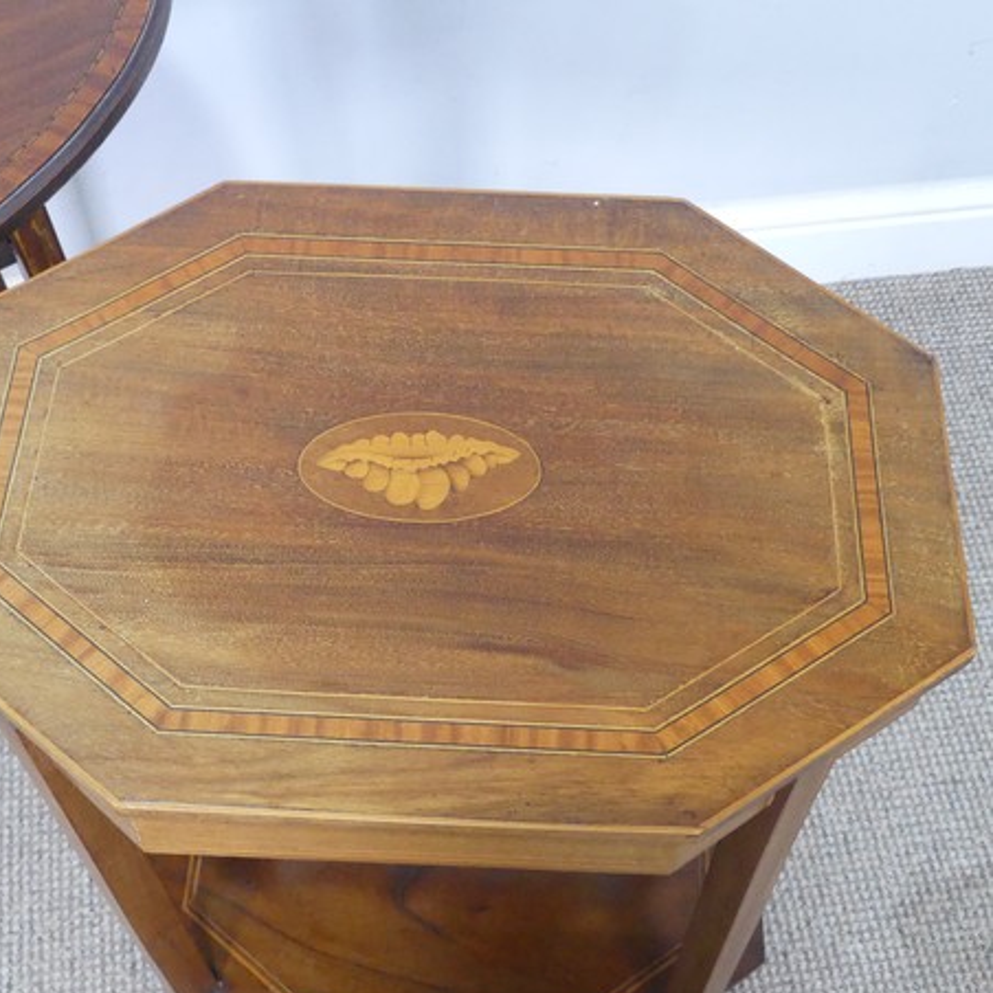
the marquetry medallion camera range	1.2 meters
